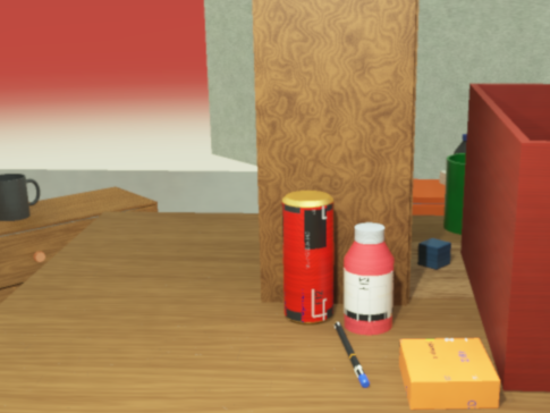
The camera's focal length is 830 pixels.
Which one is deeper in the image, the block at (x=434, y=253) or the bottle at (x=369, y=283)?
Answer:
the block
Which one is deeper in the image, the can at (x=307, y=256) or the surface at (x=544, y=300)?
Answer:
the can at (x=307, y=256)
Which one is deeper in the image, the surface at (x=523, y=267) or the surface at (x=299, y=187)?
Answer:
the surface at (x=299, y=187)
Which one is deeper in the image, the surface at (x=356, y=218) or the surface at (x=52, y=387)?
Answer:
the surface at (x=356, y=218)
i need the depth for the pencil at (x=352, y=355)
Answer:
77.2 cm
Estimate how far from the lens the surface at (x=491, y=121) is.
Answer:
81.7 cm
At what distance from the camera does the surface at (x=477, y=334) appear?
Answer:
82.8 cm
